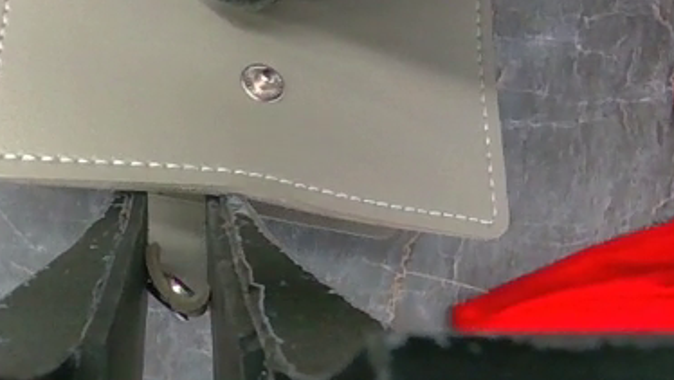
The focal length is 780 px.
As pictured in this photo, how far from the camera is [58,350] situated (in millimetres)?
69

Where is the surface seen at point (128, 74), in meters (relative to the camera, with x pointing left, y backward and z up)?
(0.037, -0.135, 0.021)

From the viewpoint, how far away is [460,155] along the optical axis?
161 millimetres

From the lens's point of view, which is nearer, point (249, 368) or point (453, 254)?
point (249, 368)

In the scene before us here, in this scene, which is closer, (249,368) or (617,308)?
(249,368)

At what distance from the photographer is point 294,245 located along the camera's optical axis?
196 millimetres

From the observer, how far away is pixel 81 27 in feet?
0.440

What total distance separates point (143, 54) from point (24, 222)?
0.204ft

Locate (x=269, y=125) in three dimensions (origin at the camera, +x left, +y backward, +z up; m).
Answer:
(0.013, -0.143, 0.012)

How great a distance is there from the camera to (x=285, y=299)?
0.295 ft

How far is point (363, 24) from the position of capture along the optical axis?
15.9 centimetres

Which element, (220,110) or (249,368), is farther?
(220,110)

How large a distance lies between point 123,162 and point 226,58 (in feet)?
0.096

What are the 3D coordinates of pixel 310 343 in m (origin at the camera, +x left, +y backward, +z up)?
(0.003, -0.076, -0.014)

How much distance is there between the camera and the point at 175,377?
0.194 meters

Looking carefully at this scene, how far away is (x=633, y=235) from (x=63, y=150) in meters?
0.154

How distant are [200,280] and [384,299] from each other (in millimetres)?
77

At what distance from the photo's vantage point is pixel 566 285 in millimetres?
210

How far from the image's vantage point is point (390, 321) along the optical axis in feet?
0.681

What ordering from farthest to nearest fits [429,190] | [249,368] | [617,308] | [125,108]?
[617,308] > [429,190] > [125,108] > [249,368]

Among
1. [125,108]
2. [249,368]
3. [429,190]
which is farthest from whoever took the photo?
[429,190]
